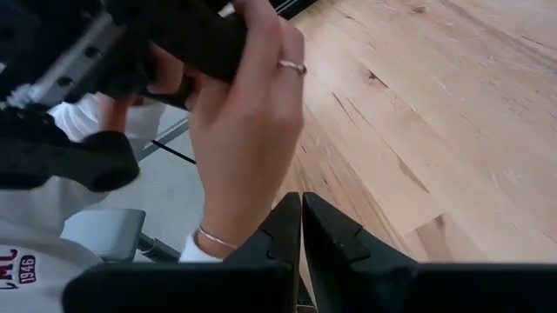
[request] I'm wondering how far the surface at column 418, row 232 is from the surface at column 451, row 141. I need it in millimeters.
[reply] ~96 mm
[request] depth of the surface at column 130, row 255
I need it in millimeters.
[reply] ~474 mm
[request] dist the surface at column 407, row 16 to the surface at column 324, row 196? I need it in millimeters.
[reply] ~267 mm
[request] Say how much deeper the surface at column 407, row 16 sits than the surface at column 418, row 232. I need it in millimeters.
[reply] ~124 mm
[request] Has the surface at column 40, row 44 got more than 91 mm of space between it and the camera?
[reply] Yes
